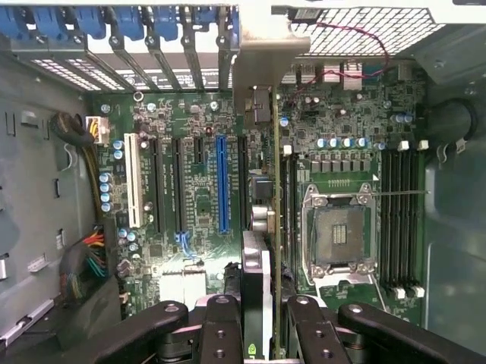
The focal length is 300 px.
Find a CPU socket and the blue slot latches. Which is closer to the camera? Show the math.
CPU socket: pixel (341, 235), depth: about 30.0 cm
Blue slot latches: pixel (164, 19), depth: about 15.6 cm
Compare the depths: 15.6 < 30.0
Answer: blue slot latches
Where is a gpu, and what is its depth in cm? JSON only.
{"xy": [262, 280], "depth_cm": 11.9}
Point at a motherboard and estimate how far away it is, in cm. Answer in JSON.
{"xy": [197, 189], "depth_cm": 28.6}
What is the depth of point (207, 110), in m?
0.281
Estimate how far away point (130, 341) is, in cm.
8.2
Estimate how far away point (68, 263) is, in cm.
21.9
